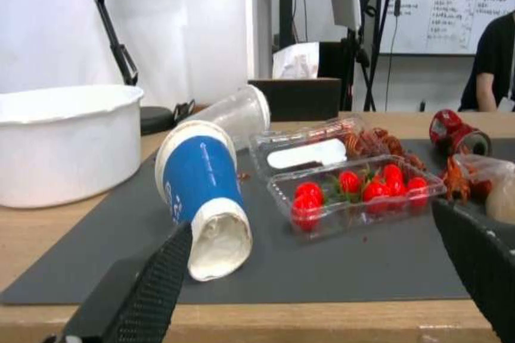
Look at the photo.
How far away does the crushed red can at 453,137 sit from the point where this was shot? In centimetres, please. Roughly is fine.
Roughly 46cm.

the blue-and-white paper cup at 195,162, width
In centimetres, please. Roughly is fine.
Roughly 7cm.

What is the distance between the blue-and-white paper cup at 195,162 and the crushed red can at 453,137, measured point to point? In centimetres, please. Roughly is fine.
Roughly 40cm.

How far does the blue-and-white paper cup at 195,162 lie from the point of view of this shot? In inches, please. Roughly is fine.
Roughly 11in.

